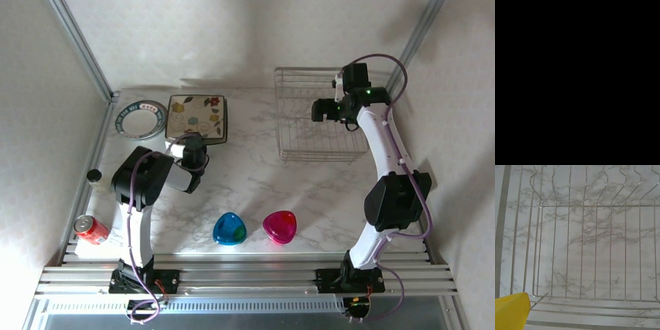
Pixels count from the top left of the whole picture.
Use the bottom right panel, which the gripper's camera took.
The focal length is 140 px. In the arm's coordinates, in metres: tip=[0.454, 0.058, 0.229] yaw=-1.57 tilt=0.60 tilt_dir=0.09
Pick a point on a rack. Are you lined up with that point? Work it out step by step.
Rack: pixel (596, 205)
Spot straight below the gripper: (604, 279)
Offset right in the picture ≈ -0.015 m
Offset up in the picture ≈ 0.167 m
Picture right, in the arm's axes = (cos(yaw), sin(yaw)) = (cos(-1.57), sin(-1.57)) = (0.001, -1.000)
Picture up, in the arm's axes = (-sin(yaw), cos(yaw)) = (1.000, 0.001)
Move = offset right × picture right + offset up × picture up = -0.015 × (0.001, -1.000) + 0.167 × (1.000, 0.001) = (0.167, 0.015) m
Target = tip + move = (0.454, 0.058) + (0.167, 0.015) = (0.621, 0.073) m
Distance to move = √(0.167² + 0.015²) = 0.168 m
Lined up (within 0.02 m)? 0.168 ≥ 0.02, so no
